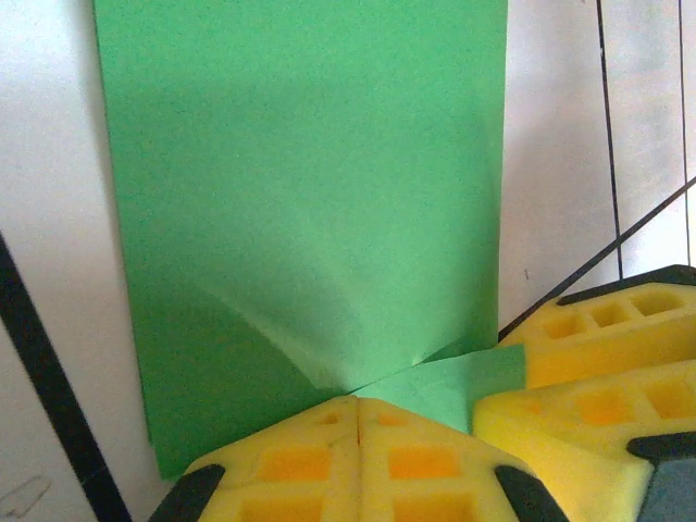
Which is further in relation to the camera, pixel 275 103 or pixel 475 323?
pixel 475 323

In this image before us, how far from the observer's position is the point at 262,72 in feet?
0.25

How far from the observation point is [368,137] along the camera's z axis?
0.307ft

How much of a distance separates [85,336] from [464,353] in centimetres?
9.2

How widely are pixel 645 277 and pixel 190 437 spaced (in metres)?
0.13

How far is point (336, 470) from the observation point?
0.06m

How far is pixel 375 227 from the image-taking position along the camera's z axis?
9.7 cm

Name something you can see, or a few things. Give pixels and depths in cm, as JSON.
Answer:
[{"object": "green paper", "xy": [305, 196], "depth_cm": 8.5}]

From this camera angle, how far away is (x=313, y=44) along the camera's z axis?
0.08 metres

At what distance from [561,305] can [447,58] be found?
0.08m

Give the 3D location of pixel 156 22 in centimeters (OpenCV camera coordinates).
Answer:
(-2.9, -3.7, 6.6)

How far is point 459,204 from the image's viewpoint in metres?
0.11

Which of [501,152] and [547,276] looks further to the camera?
[547,276]

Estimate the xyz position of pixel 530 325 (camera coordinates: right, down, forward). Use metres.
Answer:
(0.055, 0.019, 0.128)

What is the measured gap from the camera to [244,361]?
79 millimetres

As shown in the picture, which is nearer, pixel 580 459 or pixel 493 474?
pixel 493 474

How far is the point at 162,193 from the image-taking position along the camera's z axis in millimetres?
68

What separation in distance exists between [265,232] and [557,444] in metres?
0.07
